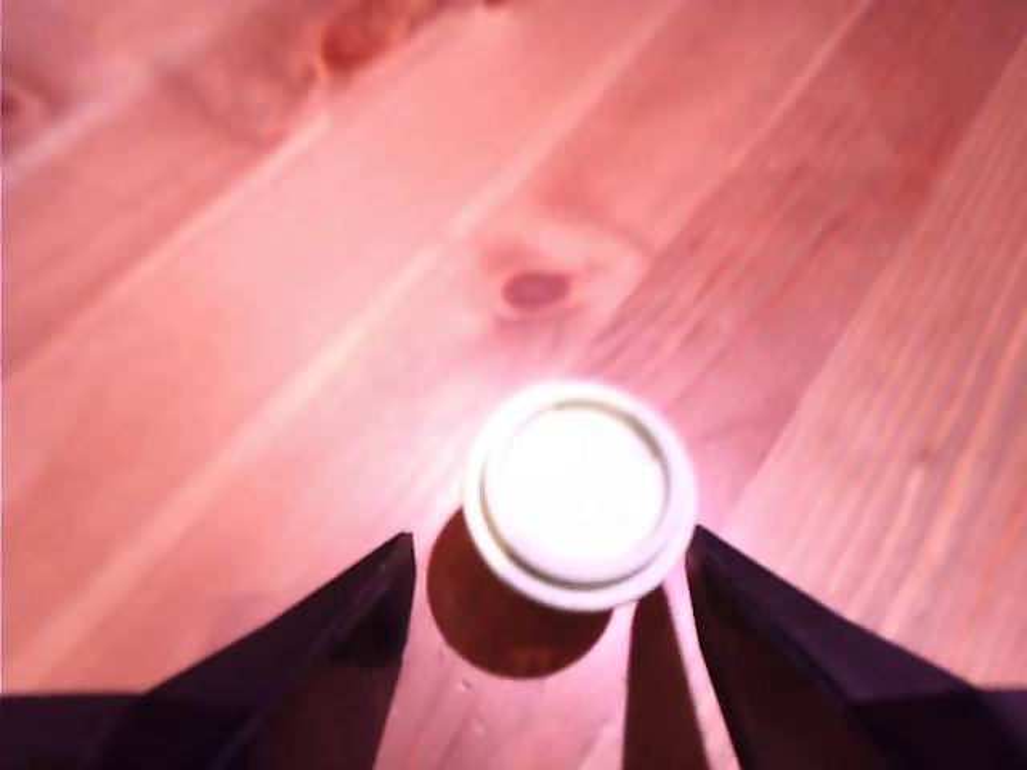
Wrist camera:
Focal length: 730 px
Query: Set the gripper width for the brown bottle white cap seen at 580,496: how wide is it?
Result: 3.6 centimetres
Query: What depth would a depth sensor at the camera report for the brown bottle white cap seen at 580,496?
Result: 11.1 centimetres
